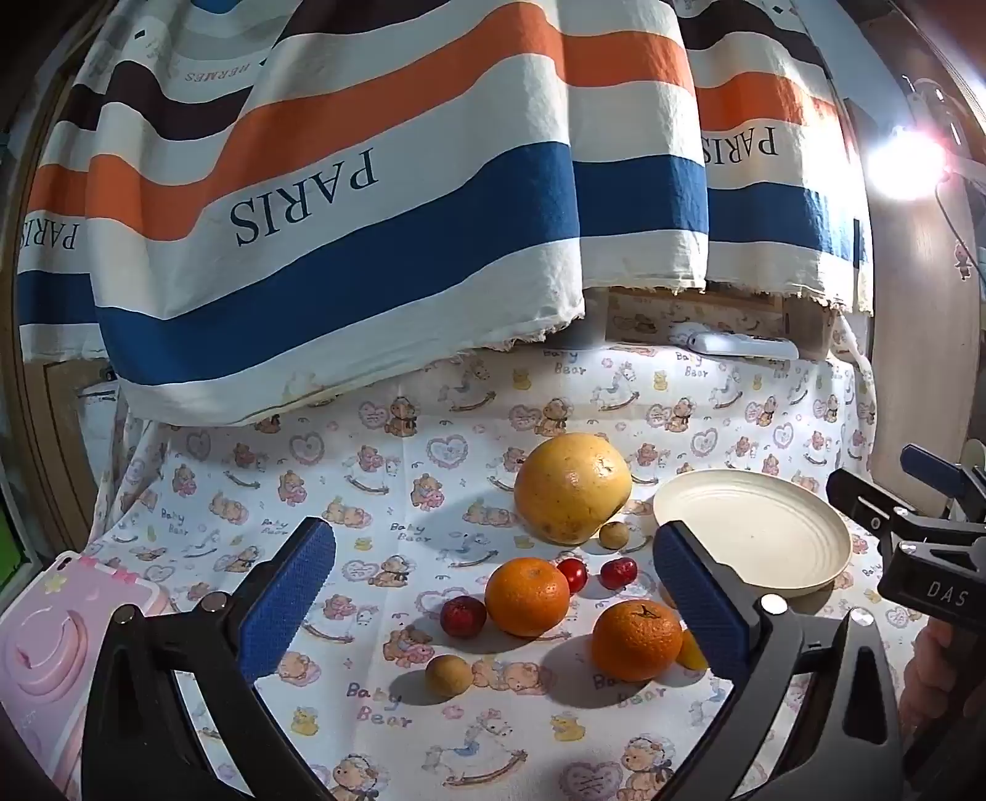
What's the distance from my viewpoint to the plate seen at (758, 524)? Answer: 27.6cm
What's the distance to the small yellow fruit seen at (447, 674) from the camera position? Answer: 15.3cm
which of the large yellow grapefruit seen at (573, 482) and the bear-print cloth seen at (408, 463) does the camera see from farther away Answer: The bear-print cloth
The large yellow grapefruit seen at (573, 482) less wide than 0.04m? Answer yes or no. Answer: No
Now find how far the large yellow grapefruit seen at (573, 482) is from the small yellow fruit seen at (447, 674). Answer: 15.1cm
